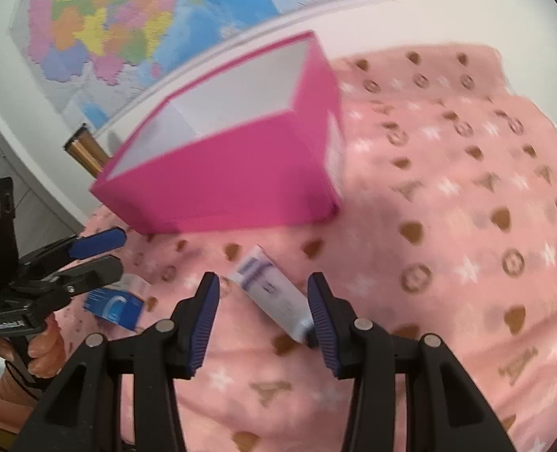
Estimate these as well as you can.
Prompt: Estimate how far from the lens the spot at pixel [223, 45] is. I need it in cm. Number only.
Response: 31.6

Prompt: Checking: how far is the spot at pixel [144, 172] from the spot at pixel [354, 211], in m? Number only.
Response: 0.186

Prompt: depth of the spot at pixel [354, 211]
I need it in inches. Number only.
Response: 7.6

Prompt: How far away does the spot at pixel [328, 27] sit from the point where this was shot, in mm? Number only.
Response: 261

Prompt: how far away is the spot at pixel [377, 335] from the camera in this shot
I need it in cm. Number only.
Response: 7.3

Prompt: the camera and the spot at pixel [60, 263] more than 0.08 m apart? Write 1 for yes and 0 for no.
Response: 1

